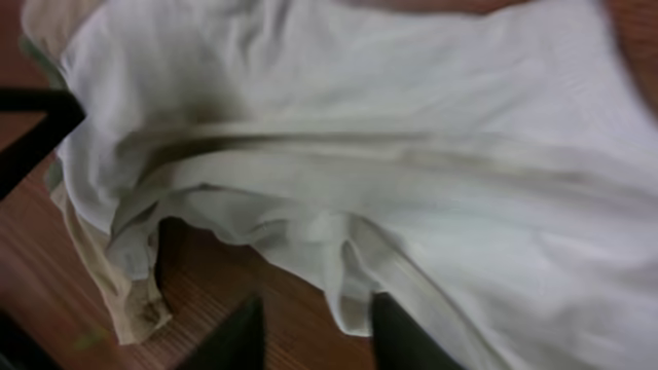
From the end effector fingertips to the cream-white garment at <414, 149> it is 71 millimetres.
